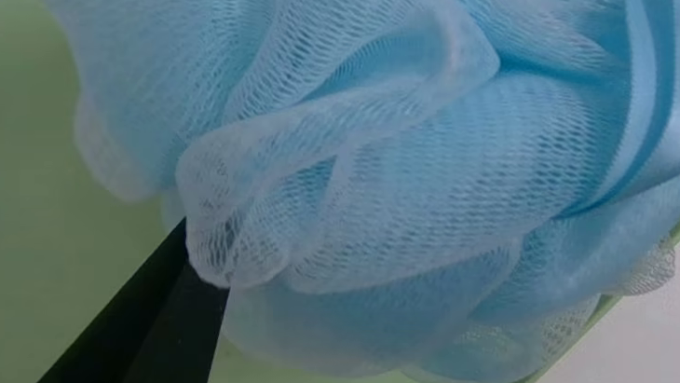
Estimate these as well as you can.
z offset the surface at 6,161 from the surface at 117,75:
11.2 centimetres
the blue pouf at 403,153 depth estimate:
8.5 centimetres
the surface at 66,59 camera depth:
20.3 centimetres
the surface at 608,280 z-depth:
9.8 centimetres
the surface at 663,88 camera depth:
8.2 centimetres
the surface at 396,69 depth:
8.5 centimetres
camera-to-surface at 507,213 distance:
8.4 centimetres
